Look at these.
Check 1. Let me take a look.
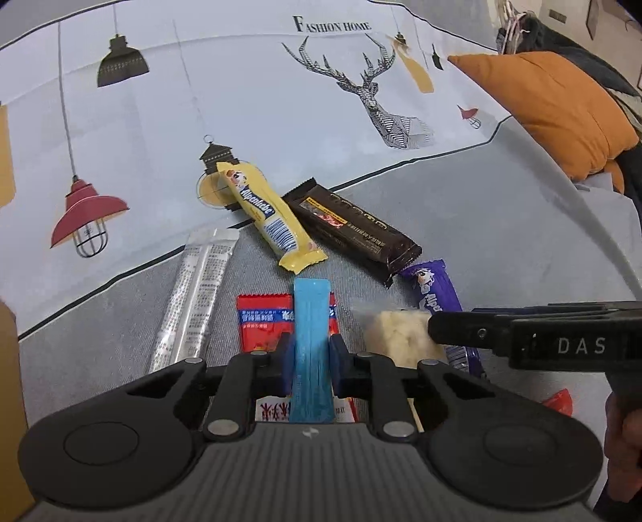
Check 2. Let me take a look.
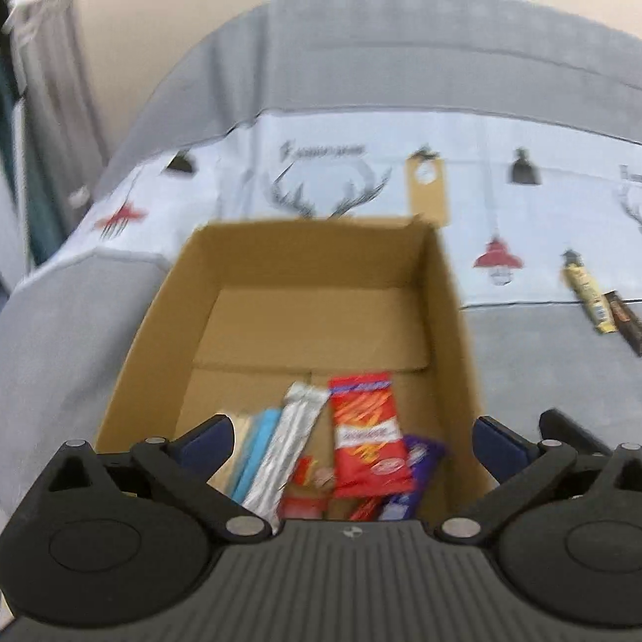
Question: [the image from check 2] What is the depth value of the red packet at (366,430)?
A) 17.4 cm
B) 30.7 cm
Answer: B)

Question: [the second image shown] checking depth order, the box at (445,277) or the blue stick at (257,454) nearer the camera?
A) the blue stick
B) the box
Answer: A)

